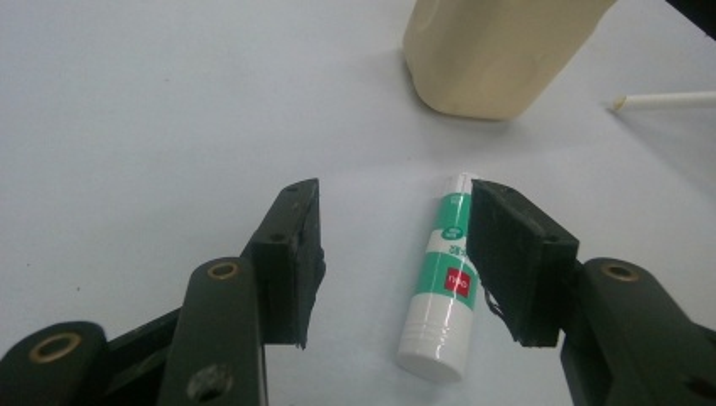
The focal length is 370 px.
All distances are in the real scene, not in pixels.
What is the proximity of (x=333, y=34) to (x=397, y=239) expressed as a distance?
16.5 cm

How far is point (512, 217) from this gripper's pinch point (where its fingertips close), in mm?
38

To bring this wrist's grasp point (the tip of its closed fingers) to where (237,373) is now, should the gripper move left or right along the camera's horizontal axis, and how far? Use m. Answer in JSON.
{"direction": "left", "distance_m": 0.026}

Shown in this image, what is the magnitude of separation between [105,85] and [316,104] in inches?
4.34

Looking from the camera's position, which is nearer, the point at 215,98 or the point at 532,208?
the point at 532,208

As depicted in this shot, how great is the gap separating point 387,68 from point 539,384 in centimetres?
20.8

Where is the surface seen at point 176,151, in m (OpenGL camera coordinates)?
(-0.088, 0.025, -0.177)

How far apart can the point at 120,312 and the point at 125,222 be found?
0.04 m

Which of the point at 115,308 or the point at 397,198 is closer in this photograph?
the point at 115,308

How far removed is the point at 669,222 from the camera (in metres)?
0.25

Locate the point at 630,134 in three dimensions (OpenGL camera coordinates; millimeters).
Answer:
(222, 56, -295)

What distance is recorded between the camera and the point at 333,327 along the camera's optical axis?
0.497 ft

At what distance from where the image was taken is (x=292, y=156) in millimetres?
194

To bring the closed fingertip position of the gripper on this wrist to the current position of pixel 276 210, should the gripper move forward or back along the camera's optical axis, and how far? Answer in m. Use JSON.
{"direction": "back", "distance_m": 0.026}

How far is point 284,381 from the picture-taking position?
13.6 centimetres

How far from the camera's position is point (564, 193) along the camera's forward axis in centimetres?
23.4

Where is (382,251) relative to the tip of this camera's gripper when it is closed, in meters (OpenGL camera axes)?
(0.002, -0.021, -0.065)

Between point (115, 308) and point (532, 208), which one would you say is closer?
point (532, 208)

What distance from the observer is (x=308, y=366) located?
14.1cm

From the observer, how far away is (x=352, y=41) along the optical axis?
265mm

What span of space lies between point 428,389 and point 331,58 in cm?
20.5

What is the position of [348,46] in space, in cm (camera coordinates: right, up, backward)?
(-0.7, 11.1, -26.0)

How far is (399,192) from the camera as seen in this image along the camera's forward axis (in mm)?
199

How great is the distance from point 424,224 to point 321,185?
2.25 inches

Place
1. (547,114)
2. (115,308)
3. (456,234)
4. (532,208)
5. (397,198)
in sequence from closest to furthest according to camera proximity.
(532,208) → (115,308) → (456,234) → (397,198) → (547,114)

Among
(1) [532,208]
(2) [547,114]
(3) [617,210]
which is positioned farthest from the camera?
(2) [547,114]

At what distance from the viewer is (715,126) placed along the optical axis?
0.34 meters
